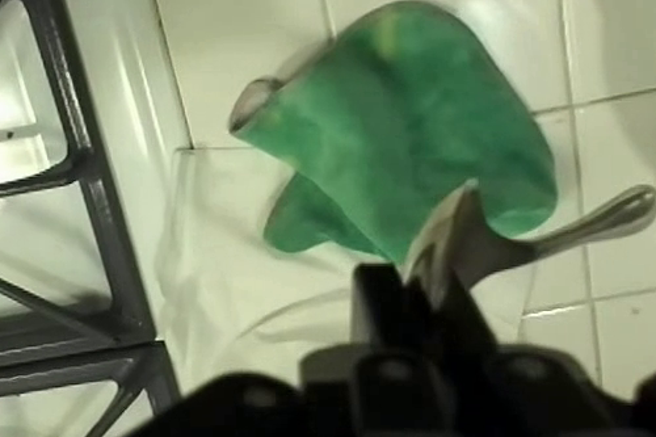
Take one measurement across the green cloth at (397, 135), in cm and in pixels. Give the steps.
Real span ≈ 12.1 cm
Edges: (291, 167), (521, 100)
Span in the image = √((521 - 291)² + (167 - 100)²) = 240 px
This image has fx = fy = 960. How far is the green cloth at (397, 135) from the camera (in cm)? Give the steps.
Depth = focal length · real span / span in the image = 960 · 12.1 / 240 = 48.4 cm
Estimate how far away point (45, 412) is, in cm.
57.8
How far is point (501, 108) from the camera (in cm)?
48.4
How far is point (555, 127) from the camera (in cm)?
49.3
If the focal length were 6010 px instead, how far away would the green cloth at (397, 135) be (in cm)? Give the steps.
Depth = focal length · real span / span in the image = 6010 · 12.1 / 240 = 303.0 cm
